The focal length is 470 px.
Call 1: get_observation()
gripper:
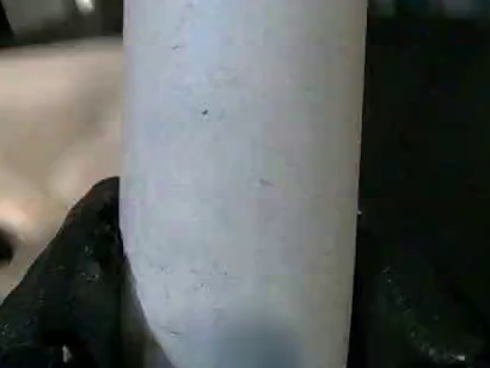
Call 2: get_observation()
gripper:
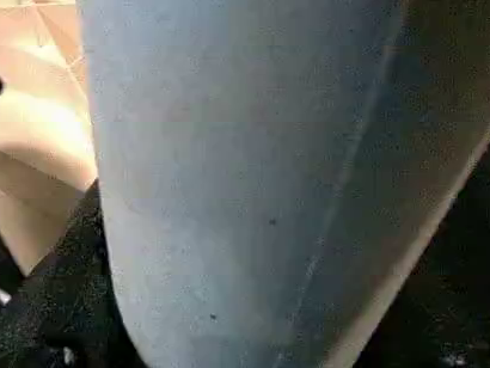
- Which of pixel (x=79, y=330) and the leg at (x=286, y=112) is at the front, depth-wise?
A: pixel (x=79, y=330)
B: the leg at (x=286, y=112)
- B
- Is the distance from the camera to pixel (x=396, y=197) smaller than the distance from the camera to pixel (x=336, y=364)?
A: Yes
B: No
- A
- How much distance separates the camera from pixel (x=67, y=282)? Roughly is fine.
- 3 inches
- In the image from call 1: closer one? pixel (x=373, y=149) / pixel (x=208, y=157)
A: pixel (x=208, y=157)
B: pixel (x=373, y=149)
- A
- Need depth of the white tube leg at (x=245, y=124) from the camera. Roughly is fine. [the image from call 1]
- 3 inches
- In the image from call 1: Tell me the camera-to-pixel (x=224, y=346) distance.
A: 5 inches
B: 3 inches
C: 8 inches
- B
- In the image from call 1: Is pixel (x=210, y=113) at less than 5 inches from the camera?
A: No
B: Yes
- B
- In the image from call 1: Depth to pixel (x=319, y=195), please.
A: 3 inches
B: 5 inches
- A
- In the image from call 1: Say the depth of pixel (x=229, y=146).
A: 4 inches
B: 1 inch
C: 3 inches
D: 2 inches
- C
